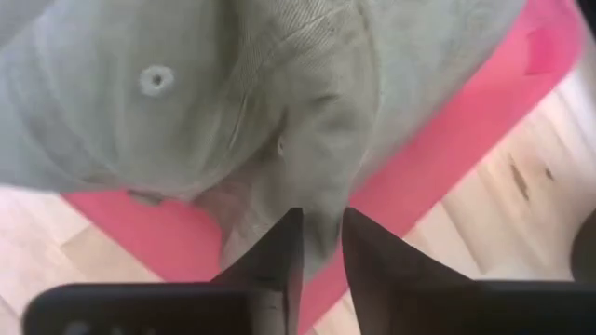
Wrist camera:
The spot at pixel (321, 220) and the spot at pixel (120, 261): which of them is farther from the lens? Return JSON. -> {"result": "spot at pixel (120, 261)"}
the camera and the spot at pixel (510, 259) more than 300 millimetres apart? Return JSON. -> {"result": false}
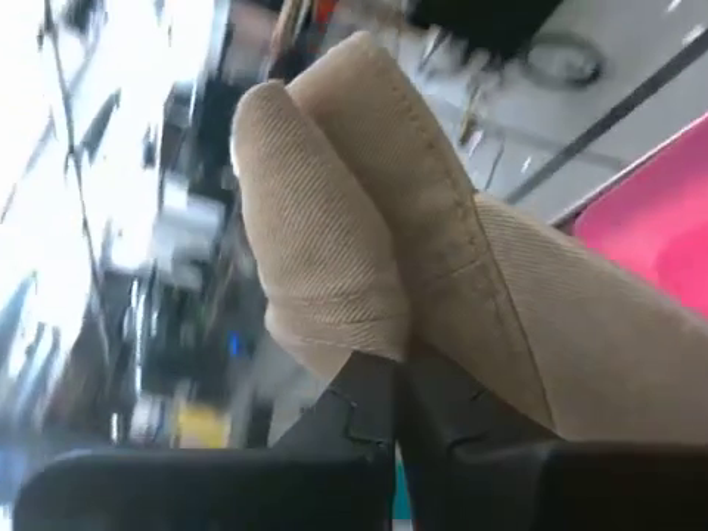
The spot at pixel (474, 360) and the spot at pixel (686, 149): which of them is farther from the lens? Return JSON. -> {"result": "spot at pixel (686, 149)"}
the camera and the spot at pixel (370, 326) more than 70 millimetres apart? Return JSON. -> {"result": true}
